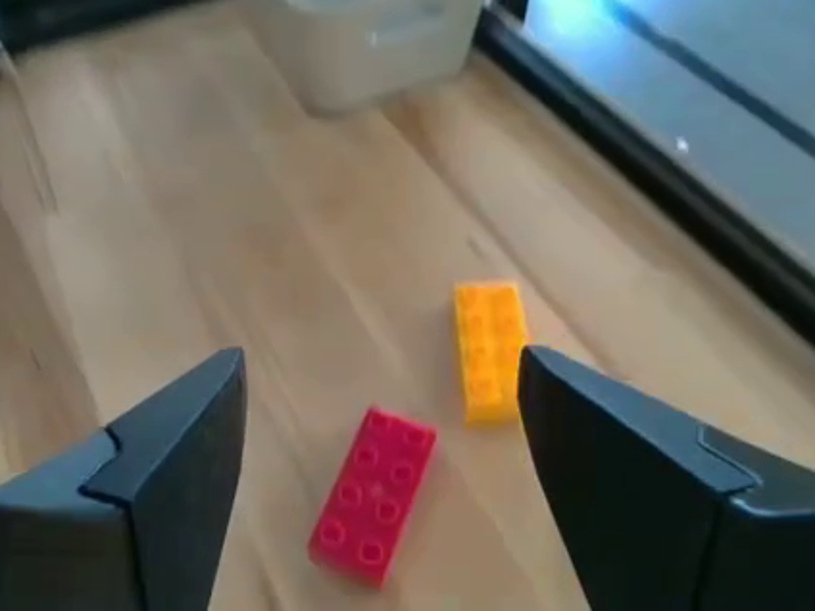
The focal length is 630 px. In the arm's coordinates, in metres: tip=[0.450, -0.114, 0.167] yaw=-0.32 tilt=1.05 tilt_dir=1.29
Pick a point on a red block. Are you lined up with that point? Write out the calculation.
Red block: pixel (375, 488)
Going straight down, the gripper lands at: (380, 583)
Offset right in the picture ≈ -0.001 m
Offset up in the picture ≈ 0.034 m
Picture right, in the arm's axes = (cos(yaw), sin(yaw)) = (cos(-0.32), sin(-0.32)) = (0.949, -0.315)
Picture up, in the arm's axes = (-sin(yaw), cos(yaw)) = (0.315, 0.949)
Move = offset right · picture right + offset up · picture up = -0.001 · (0.949, -0.315) + 0.034 · (0.315, 0.949) = (0.010, 0.033) m
Target = tip + move = (0.450, -0.114) + (0.010, 0.033) = (0.460, -0.081) m
Distance to move = √(0.010² + 0.033²) = 0.034 m
Lined up (within 0.02 m)? 0.034 ≥ 0.02, so no
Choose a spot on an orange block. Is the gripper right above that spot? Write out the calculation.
Orange block: pixel (487, 352)
Going straight down, the gripper lands at: (380, 583)
Offset right in the picture ≈ 0.051 m
Offset up in the picture ≈ 0.094 m
Picture right, in the arm's axes = (cos(yaw), sin(yaw)) = (cos(-0.32), sin(-0.32)) = (0.949, -0.315)
Picture up, in the arm's axes = (-sin(yaw), cos(yaw)) = (0.315, 0.949)
Move = offset right · picture right + offset up · picture up = 0.051 · (0.949, -0.315) + 0.094 · (0.315, 0.949) = (0.078, 0.073) m
Target = tip + move = (0.450, -0.114) + (0.078, 0.073) = (0.528, -0.041) m
Distance to move = √(0.078² + 0.073²) = 0.107 m
Lined up (within 0.02 m)? 0.107 ≥ 0.02, so no
